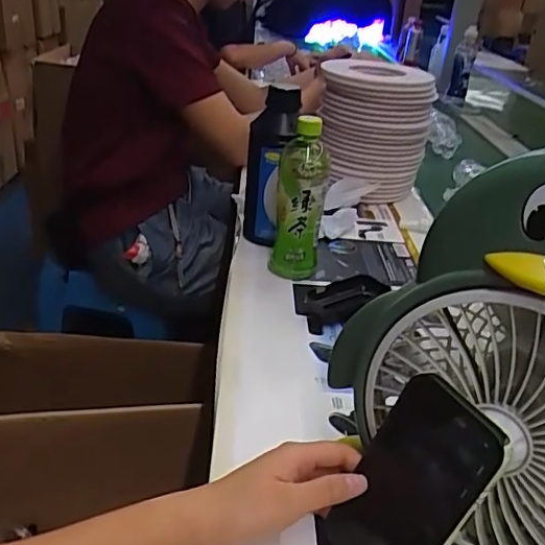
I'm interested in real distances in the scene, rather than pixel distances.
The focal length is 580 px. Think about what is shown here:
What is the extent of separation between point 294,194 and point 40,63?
1082mm

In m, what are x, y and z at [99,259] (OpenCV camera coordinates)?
(-0.359, -0.027, 1.213)

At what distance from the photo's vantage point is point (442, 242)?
0.37 meters

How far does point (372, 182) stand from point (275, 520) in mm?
706

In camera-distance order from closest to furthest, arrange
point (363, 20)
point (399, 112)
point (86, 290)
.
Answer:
point (399, 112), point (86, 290), point (363, 20)

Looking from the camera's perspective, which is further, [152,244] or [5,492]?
[152,244]

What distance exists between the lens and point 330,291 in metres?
0.70

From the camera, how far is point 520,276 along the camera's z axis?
335 millimetres

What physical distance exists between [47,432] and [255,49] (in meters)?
1.24

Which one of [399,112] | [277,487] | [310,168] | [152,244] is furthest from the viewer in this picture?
[152,244]

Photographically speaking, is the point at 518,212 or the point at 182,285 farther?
the point at 182,285

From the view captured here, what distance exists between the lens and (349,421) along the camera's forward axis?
1.781 feet

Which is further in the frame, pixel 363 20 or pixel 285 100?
pixel 363 20

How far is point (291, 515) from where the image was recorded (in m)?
0.38

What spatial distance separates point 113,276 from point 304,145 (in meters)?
0.65

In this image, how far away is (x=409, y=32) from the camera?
2227mm

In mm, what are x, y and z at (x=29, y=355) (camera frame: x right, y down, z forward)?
(-506, 173, 1218)

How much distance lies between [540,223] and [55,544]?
13.71 inches

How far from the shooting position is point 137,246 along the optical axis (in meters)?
1.12

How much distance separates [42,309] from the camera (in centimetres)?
138.6

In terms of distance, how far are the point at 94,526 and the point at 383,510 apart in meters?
0.23

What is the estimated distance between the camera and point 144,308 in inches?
48.86

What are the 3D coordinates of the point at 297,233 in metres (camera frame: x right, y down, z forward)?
(0.031, -0.049, 0.732)
